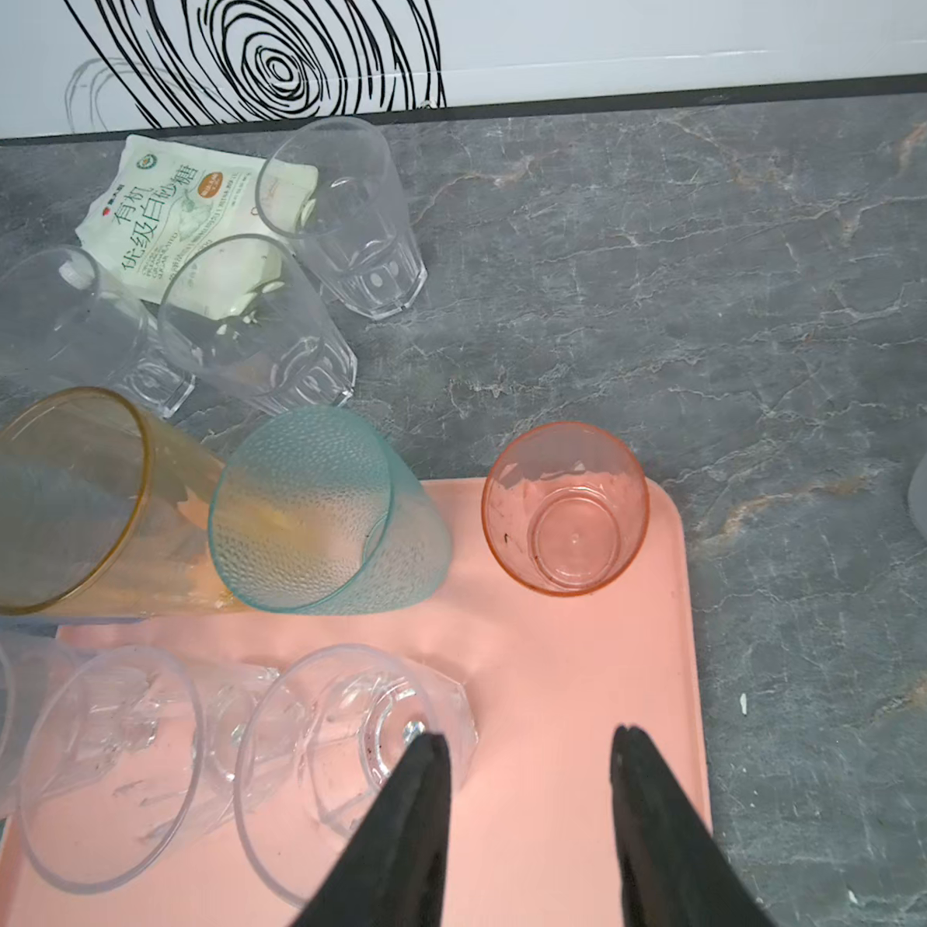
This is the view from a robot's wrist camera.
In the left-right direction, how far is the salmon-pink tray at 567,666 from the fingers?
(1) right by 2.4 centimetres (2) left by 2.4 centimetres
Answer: 1
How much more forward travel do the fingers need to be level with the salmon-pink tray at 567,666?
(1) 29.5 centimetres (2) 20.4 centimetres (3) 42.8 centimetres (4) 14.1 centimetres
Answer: 4
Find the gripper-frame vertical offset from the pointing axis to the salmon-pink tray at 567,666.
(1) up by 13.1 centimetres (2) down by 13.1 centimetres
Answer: 2
